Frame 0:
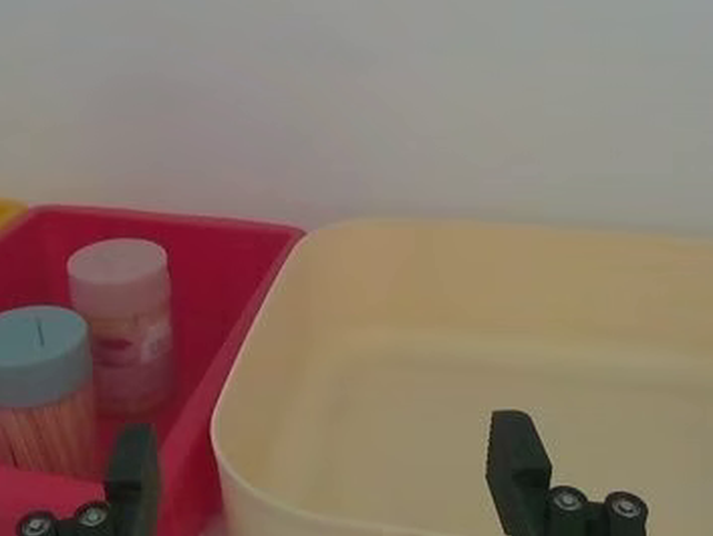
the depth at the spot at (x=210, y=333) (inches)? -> about 19.1 inches
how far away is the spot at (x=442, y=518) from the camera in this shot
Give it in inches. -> about 14.4 inches
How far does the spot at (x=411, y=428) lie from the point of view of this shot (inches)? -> about 16.6 inches
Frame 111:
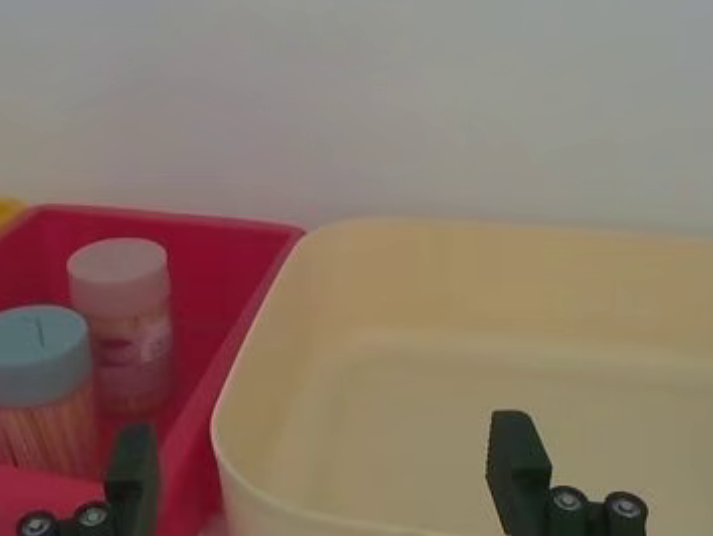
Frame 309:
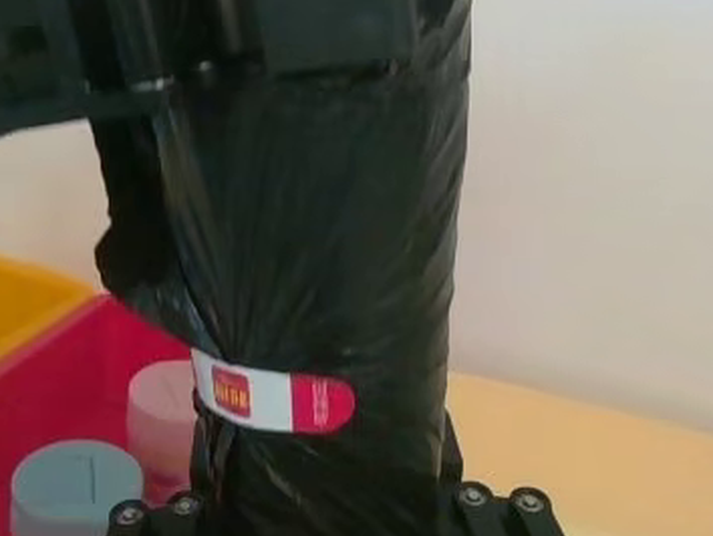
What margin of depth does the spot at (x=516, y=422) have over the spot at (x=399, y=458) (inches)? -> about 12.6 inches
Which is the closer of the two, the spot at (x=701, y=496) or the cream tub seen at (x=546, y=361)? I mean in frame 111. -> the spot at (x=701, y=496)
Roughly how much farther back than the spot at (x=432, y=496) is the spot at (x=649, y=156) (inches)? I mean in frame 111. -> about 5.0 inches
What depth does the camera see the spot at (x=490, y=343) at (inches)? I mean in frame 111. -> about 19.5 inches
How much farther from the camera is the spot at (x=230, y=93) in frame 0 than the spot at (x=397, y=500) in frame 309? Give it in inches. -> 14.9 inches
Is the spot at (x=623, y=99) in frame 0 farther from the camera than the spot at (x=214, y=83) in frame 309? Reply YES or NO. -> YES
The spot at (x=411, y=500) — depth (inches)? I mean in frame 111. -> about 14.7 inches
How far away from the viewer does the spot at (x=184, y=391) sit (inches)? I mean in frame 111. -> about 16.9 inches
